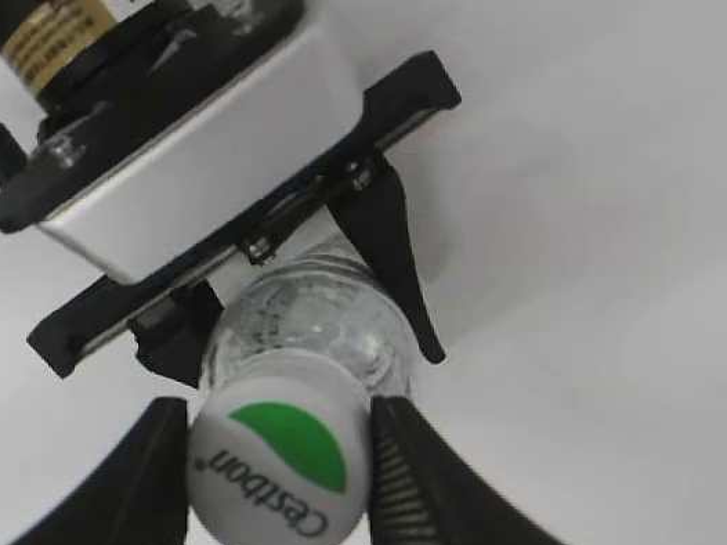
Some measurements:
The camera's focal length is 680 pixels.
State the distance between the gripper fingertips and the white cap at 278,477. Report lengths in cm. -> 1.0 cm
